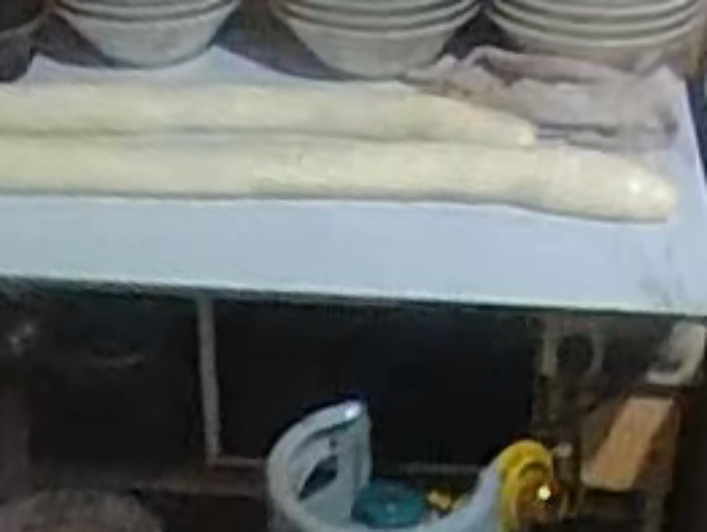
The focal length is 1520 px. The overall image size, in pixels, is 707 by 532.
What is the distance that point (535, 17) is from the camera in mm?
1455

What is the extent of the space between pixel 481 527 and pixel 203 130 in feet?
1.487

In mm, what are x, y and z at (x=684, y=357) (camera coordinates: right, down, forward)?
(296, 82, 1362)

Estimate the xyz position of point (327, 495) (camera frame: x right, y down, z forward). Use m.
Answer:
(-0.021, 0.188, 1.258)

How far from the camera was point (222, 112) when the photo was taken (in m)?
1.437

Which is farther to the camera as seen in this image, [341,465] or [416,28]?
[416,28]

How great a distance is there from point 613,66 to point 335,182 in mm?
305

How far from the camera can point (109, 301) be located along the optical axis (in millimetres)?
1256

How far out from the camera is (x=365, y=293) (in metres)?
1.217

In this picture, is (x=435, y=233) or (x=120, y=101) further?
(x=120, y=101)

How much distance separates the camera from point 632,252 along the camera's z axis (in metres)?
1.243

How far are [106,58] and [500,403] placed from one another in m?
0.551

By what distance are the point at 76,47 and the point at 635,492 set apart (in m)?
0.728

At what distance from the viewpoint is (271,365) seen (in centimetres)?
134.3

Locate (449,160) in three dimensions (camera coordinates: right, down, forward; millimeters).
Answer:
(85, -93, 1336)

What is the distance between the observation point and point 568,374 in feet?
4.428

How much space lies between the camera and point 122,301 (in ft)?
4.100

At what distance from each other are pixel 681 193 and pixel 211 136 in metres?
0.430

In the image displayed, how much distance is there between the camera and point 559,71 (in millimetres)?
1417

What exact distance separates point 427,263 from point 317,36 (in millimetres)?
381
